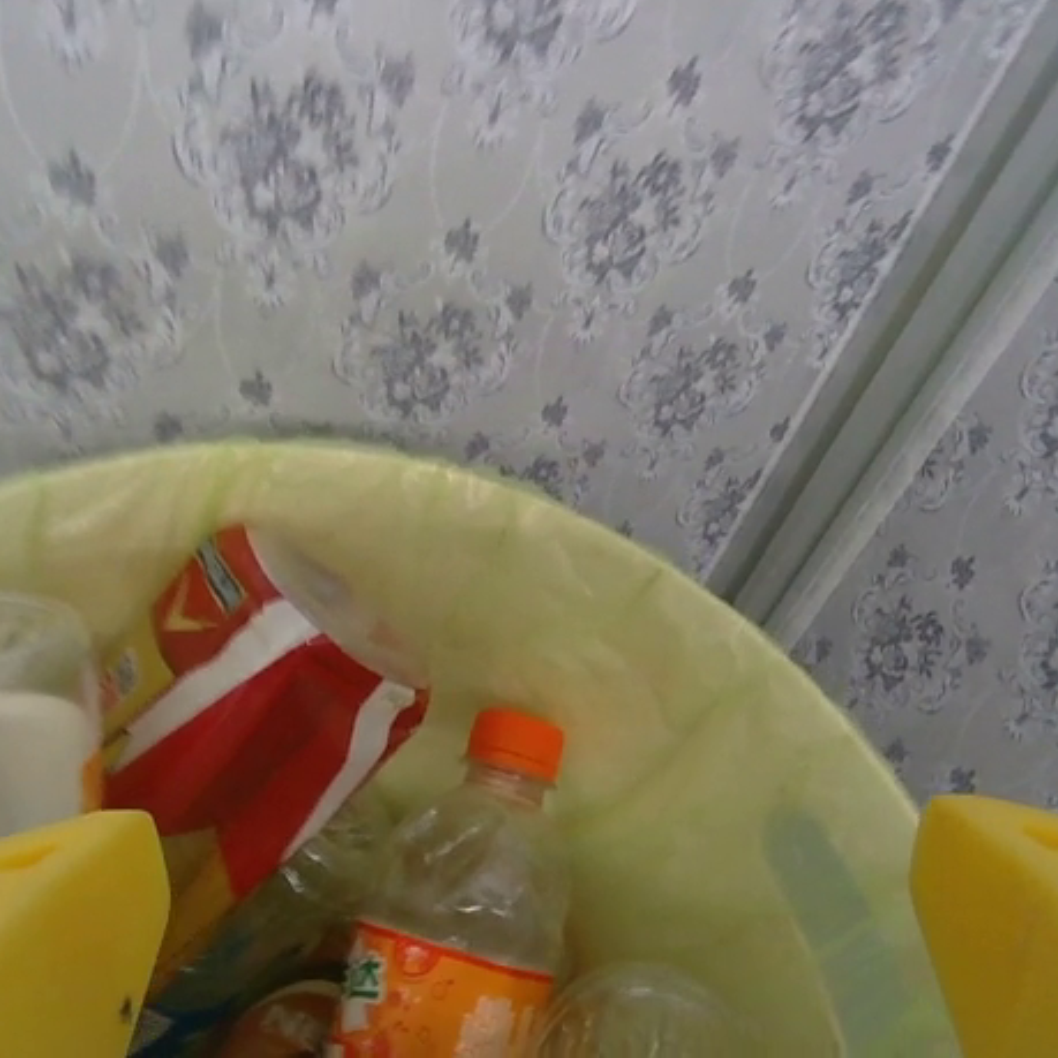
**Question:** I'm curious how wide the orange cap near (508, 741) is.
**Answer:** 0.7 inches

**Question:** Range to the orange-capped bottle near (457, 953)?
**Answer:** 9.7 inches

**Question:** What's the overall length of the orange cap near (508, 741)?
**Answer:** 1.1 inches

